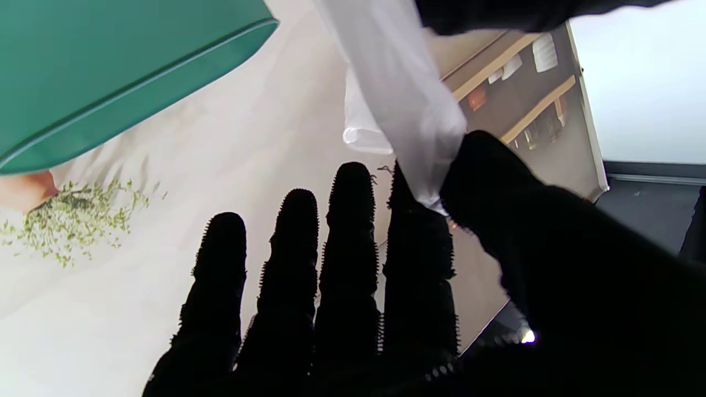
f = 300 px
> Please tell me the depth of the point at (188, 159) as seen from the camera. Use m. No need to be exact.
about 0.57 meters
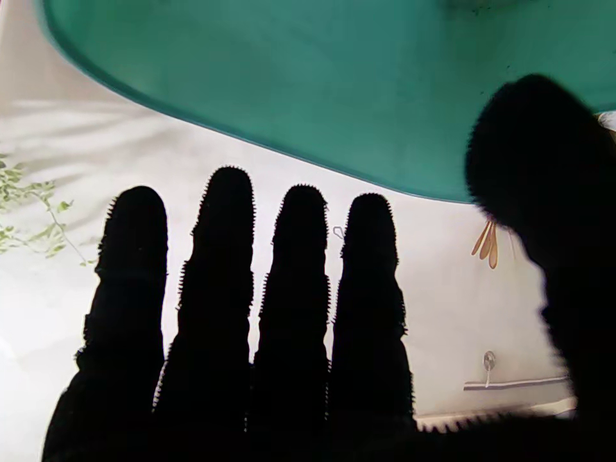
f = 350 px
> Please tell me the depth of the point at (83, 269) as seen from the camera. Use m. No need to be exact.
about 0.33 meters
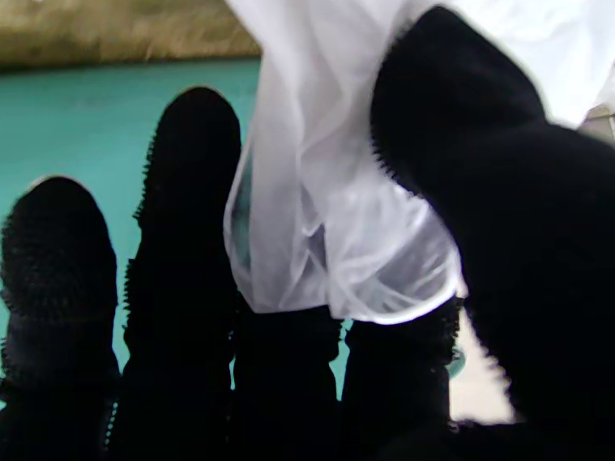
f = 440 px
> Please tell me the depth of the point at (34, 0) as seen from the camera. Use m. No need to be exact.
about 0.12 meters
